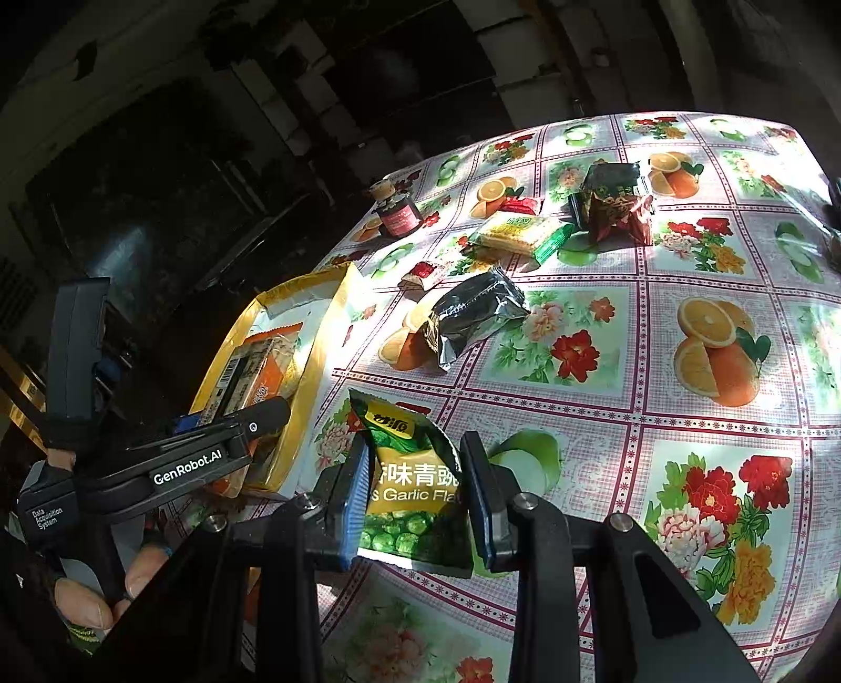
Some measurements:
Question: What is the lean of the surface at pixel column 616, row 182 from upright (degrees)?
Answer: 75°.

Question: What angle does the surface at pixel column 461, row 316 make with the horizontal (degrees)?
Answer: 13°.

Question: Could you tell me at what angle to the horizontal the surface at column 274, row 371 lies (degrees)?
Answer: 88°.

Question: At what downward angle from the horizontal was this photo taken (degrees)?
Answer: 37°.

